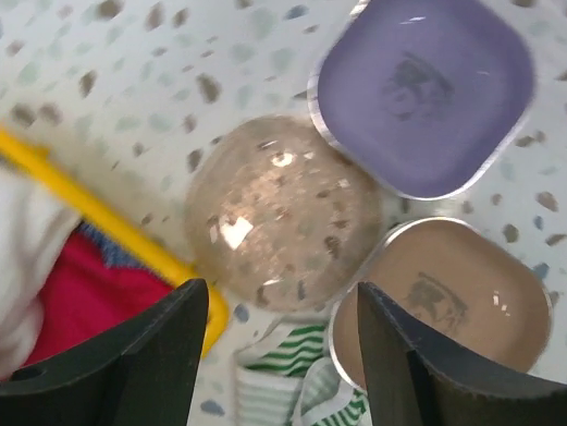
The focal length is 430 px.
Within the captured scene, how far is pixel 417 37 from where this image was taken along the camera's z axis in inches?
13.06

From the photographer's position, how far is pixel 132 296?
317 millimetres

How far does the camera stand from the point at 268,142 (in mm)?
347

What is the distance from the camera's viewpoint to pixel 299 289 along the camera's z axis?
1.163ft

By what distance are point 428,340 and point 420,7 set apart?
1.001 ft

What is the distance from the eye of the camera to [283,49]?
1.122 ft

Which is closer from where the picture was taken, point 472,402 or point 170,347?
point 472,402

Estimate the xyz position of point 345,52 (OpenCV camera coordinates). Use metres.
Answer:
(0.048, -0.123, 0.326)

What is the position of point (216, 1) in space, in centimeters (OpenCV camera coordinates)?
(-5.4, -16.9, 34.3)

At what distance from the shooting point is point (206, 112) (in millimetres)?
350

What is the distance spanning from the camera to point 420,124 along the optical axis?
337 mm

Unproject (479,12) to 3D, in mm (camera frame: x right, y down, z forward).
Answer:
(142, -145, 300)

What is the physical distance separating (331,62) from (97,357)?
28.5 centimetres

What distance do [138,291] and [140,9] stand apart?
0.224 meters

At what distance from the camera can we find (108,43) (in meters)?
0.352

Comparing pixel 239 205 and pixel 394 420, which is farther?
pixel 239 205

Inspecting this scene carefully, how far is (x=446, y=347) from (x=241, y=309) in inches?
11.26

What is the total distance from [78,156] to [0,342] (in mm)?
154

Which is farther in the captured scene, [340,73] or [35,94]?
[35,94]

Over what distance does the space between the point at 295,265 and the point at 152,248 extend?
116mm

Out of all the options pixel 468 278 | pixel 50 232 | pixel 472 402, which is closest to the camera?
pixel 472 402

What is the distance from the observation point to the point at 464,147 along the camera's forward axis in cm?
33.1

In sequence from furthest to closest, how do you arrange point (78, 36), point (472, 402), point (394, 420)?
point (78, 36)
point (394, 420)
point (472, 402)
